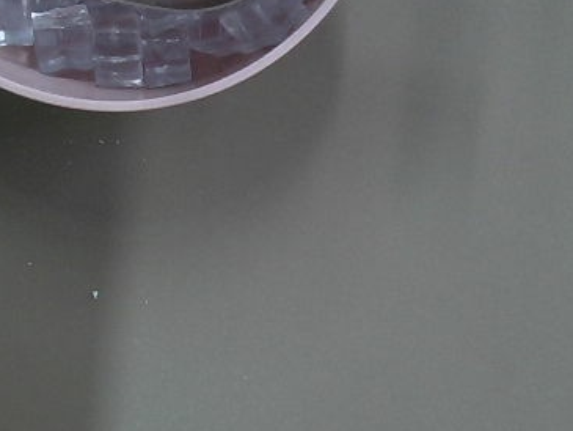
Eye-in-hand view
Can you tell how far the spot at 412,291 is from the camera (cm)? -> The camera is 36.2cm from the spot at 412,291.
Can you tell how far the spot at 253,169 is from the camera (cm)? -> The camera is 35.4cm from the spot at 253,169.
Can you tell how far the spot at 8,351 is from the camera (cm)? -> The camera is 34.7cm from the spot at 8,351.
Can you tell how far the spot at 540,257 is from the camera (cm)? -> The camera is 36.6cm from the spot at 540,257.
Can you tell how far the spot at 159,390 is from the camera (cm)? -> The camera is 35.3cm from the spot at 159,390.
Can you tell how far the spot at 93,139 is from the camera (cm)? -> The camera is 34.8cm from the spot at 93,139.
